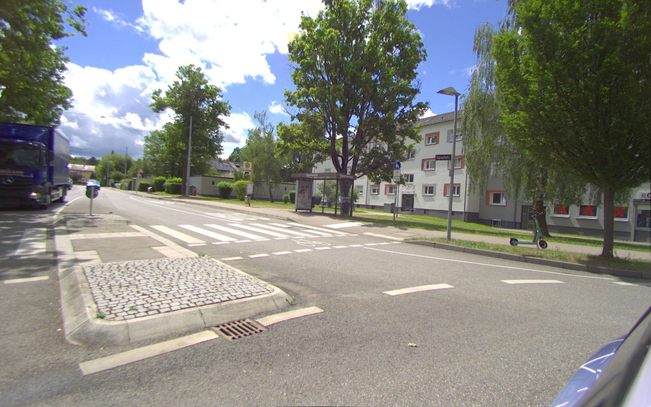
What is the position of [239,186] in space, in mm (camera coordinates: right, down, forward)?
(-8285, -1277, 34182)

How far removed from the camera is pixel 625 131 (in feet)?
29.7

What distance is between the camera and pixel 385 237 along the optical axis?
12.7m

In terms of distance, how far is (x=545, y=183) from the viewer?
2049cm

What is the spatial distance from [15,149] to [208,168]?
4644 cm

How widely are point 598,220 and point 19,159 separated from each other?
36.8 metres

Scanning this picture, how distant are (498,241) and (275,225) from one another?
8.58 meters

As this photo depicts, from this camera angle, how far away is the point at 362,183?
1897 inches

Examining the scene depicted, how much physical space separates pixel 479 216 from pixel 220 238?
30223 millimetres

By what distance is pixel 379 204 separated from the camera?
147 ft

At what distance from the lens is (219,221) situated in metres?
14.3

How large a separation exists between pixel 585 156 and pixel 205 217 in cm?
1458

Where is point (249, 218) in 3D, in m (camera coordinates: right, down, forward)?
(-3.48, 0.91, 16.37)

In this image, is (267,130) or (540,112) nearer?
(540,112)

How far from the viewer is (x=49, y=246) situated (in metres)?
7.71

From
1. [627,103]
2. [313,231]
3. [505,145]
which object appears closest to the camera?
[627,103]

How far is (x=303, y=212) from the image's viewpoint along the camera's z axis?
2097 cm

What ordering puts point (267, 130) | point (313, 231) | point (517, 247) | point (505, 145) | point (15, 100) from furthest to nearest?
point (267, 130) → point (505, 145) → point (15, 100) → point (313, 231) → point (517, 247)

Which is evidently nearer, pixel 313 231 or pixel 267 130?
pixel 313 231

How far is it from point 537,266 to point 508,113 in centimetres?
444

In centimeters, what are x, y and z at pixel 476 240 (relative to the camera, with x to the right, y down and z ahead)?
(514, 130, 1116)

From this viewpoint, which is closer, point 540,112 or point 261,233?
point 540,112

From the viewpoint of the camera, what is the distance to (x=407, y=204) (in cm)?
4057
